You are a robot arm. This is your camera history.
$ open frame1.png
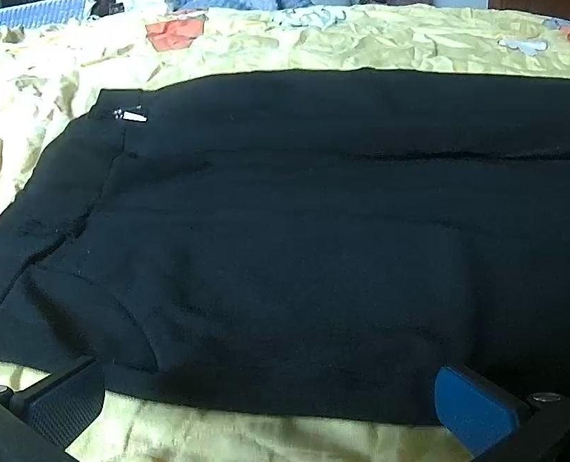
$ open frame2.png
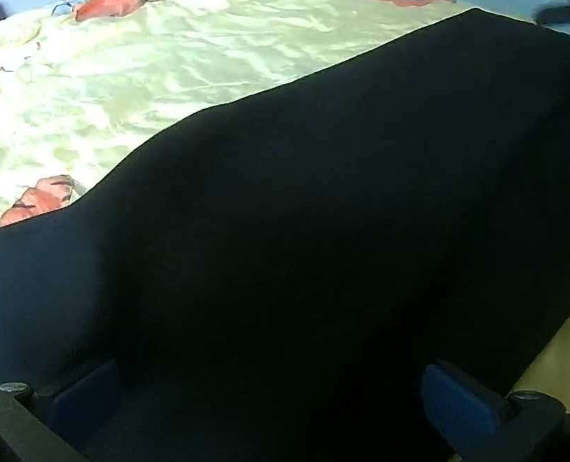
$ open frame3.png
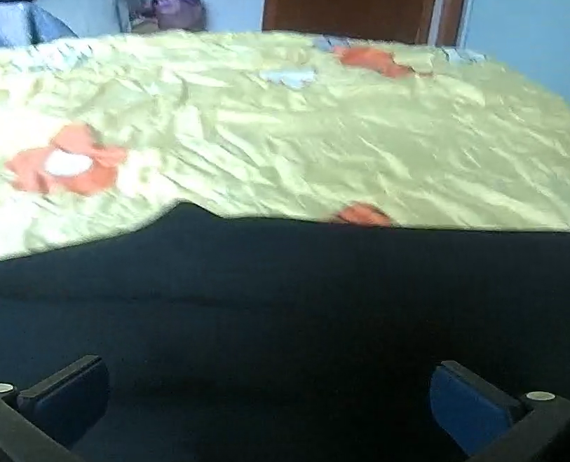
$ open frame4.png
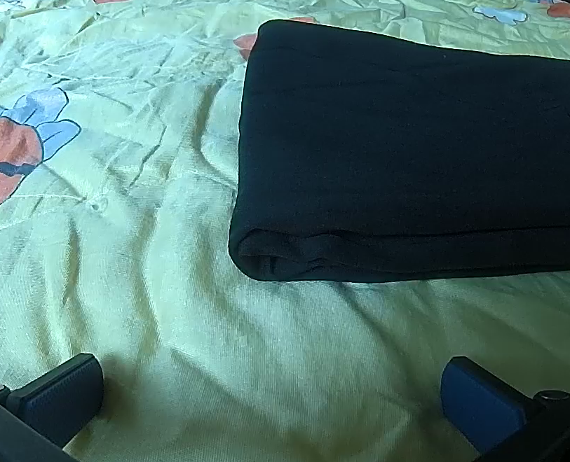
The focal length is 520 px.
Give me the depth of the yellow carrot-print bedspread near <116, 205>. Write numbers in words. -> Eight inches.
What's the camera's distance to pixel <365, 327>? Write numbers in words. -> Six inches.
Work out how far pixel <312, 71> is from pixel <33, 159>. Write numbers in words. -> Six inches.
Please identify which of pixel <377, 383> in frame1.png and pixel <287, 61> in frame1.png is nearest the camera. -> Pixel <377, 383> in frame1.png.
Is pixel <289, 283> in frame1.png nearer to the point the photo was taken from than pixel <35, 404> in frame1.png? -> No.
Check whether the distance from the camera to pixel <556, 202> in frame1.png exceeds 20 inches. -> No.
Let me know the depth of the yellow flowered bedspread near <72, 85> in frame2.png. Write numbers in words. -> Fourteen inches.
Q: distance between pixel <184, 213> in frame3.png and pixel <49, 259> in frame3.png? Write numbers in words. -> Three inches.
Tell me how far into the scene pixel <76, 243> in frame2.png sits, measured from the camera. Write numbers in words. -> Seven inches.
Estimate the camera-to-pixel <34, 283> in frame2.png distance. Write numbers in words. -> Six inches.
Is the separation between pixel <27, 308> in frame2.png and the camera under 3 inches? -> No.
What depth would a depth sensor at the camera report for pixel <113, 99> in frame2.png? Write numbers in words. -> Thirteen inches.
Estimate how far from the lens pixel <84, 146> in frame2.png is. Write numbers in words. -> Eleven inches.
